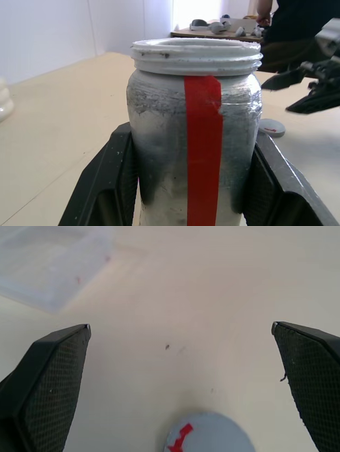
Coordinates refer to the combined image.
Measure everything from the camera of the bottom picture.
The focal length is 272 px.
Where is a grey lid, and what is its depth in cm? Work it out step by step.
Pixel: (210, 447)
Edge pixels: (164, 443), (252, 443)
Size in the image = 252 - 164 = 88 px
Actual size ≈ 4.4 cm
Distance = focal length × actual size / size in the image = 272 × 4.4 / 88 = 13.6 cm
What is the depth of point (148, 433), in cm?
14.4
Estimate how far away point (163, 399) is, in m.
0.16
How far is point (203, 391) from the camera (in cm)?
16.4
